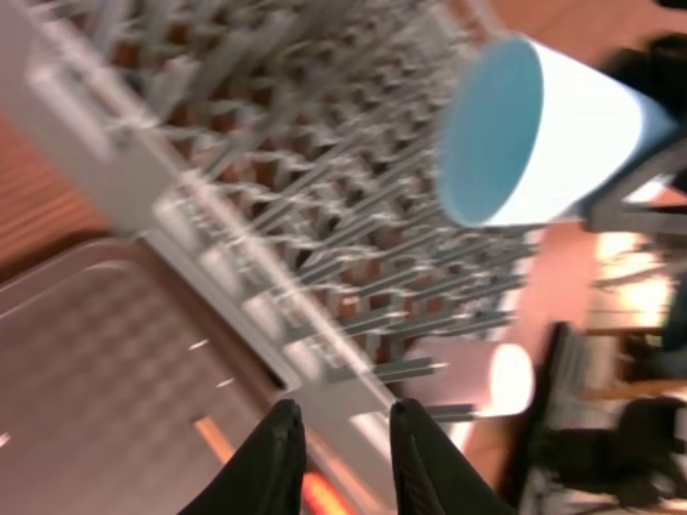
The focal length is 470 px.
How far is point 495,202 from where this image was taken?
0.19 meters

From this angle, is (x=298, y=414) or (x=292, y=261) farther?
(x=292, y=261)

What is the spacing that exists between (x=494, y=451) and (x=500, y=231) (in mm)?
259

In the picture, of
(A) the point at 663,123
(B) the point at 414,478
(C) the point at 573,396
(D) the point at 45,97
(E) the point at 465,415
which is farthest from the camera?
(C) the point at 573,396

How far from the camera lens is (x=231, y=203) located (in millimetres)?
368

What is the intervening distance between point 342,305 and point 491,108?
0.850ft

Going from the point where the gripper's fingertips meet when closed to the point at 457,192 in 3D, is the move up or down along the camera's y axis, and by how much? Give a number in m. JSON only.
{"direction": "up", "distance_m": 0.063}

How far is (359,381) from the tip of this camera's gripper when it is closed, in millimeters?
200

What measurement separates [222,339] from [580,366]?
0.51 metres

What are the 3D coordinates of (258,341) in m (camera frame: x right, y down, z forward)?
(-0.057, 0.056, 0.313)

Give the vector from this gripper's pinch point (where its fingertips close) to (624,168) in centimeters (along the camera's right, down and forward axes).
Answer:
(11.2, -7.0, 8.8)

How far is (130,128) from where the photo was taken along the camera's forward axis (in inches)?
9.58

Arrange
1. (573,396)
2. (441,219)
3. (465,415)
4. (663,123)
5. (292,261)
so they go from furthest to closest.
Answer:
(573,396), (441,219), (292,261), (465,415), (663,123)

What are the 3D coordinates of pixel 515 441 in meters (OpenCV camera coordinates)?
(0.194, 0.207, 0.517)

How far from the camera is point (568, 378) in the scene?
594 mm

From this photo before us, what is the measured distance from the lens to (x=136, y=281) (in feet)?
1.02

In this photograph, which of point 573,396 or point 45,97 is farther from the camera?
point 573,396

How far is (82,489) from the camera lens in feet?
0.85

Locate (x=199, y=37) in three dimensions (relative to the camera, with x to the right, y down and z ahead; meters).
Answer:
(-0.120, -0.183, 0.386)

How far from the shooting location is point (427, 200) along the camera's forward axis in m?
0.52

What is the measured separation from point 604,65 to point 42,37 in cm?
28.9

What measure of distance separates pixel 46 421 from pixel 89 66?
0.635ft

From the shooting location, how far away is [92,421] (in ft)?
0.90

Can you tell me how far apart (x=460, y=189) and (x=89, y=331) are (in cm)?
23.5

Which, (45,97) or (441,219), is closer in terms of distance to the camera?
(45,97)

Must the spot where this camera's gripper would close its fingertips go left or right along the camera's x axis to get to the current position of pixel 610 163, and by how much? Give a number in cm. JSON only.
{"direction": "right", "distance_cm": 10.5}

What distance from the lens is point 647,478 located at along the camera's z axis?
41.7 cm
